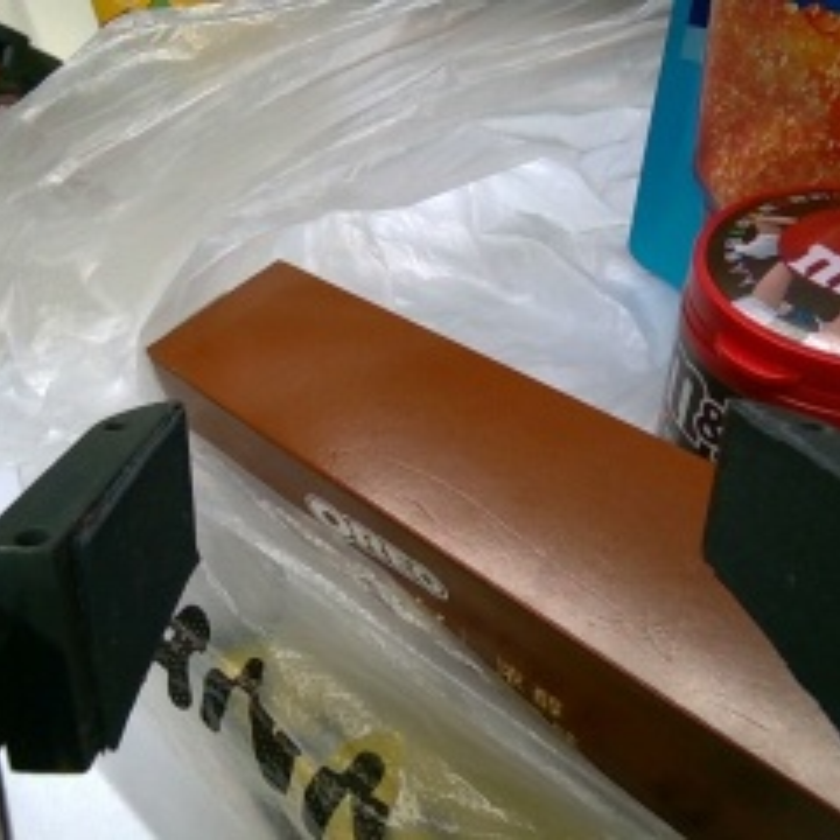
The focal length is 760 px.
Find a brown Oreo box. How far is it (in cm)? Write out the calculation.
Pixel: (484, 526)
Opposite edges: (501, 671), (683, 454)
Size in pixels = √((683 − 501)² + (671 − 454)²) = 283 px
True size ≈ 5.4 cm
Distance from the camera = focal length × true size / size in pixels = 760 × 5.4 / 283 = 14.5 cm
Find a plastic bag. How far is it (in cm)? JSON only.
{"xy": [239, 194], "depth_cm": 22.3}
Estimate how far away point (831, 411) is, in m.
0.14
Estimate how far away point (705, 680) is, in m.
0.12
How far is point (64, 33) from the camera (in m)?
0.45
